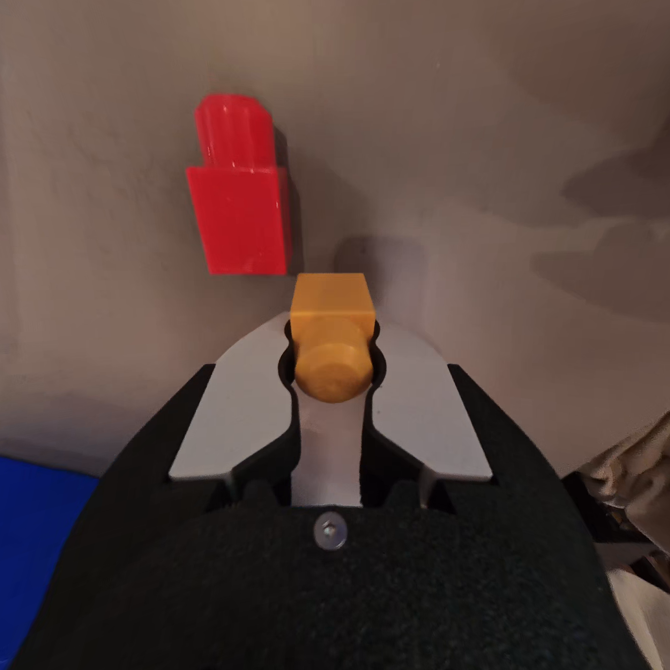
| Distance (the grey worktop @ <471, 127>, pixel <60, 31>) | 0.156 m |
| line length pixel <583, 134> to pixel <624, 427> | 0.217 m |
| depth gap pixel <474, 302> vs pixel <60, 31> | 0.059 m |
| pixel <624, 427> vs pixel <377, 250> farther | Pixel <624, 427> |
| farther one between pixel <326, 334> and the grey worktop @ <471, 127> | The grey worktop @ <471, 127> |
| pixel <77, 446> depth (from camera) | 0.212 m |
